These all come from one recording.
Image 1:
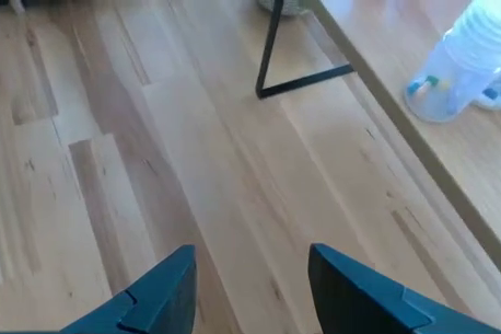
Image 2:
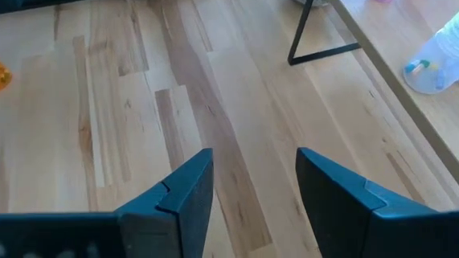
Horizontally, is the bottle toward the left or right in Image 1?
right
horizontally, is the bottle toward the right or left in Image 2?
right
